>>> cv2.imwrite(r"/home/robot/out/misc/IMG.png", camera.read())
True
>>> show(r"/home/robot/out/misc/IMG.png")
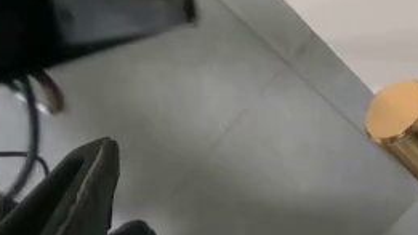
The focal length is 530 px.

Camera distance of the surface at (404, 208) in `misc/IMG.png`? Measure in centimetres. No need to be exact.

83cm.

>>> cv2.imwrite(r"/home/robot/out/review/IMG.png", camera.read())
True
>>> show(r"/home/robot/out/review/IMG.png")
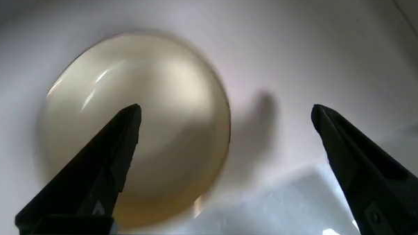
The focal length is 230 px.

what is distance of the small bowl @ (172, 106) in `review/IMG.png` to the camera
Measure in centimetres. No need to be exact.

21cm.

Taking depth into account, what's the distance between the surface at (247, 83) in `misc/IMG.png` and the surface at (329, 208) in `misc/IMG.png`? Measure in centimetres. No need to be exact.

29cm.

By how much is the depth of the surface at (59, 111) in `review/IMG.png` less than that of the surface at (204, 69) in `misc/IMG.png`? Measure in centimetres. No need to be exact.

41cm.

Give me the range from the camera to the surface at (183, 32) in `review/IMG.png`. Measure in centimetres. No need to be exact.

21cm.

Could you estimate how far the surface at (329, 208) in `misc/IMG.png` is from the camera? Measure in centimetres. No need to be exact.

81cm.

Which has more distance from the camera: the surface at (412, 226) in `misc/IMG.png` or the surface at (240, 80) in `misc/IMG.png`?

The surface at (412, 226) in `misc/IMG.png`.

